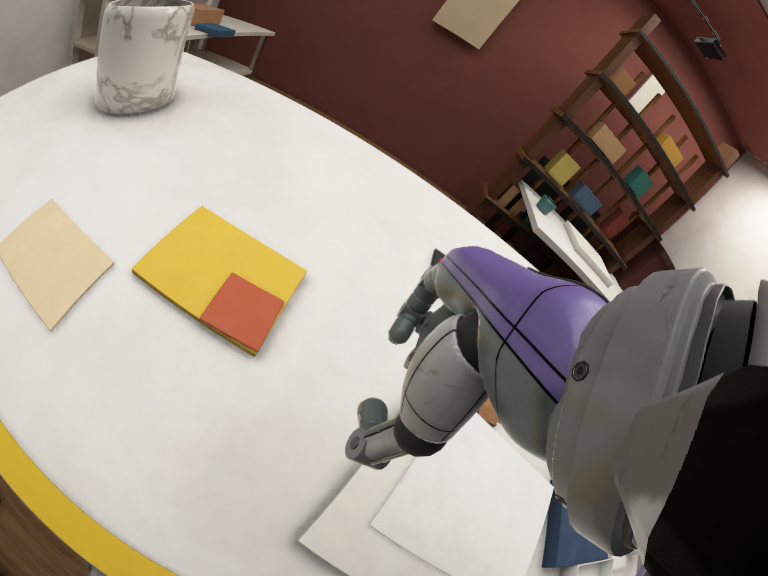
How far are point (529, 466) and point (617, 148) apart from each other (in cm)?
204.1

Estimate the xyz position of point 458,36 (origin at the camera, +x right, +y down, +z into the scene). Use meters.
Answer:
(0.601, -2.029, 1.764)

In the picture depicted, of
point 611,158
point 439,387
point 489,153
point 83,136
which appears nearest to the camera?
point 439,387

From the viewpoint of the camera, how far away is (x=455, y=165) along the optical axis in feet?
8.595

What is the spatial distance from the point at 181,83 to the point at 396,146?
2288mm

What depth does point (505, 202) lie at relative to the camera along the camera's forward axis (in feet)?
6.454

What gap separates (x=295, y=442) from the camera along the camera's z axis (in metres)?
0.323

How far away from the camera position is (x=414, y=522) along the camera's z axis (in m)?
0.306

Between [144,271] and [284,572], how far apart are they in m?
0.418

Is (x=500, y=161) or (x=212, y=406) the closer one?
(x=212, y=406)

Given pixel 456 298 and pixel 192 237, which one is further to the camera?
pixel 192 237

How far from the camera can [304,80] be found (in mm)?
2365

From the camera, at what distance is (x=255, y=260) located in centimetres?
42.8

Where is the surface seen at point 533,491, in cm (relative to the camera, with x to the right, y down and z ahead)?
(27.9, 38.0, 41.9)

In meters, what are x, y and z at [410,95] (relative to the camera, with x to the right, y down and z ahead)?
(0.236, -1.712, 2.278)

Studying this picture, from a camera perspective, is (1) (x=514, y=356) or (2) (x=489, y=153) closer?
(1) (x=514, y=356)

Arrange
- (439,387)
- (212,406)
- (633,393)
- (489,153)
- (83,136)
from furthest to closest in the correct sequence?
(489,153) → (83,136) → (212,406) → (439,387) → (633,393)

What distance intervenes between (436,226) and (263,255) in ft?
1.622

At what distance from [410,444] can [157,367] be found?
337mm

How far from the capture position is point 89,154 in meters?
0.344

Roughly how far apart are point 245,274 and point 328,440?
259 millimetres

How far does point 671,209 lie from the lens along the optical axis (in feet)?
4.954

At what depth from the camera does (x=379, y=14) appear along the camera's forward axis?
180.6cm
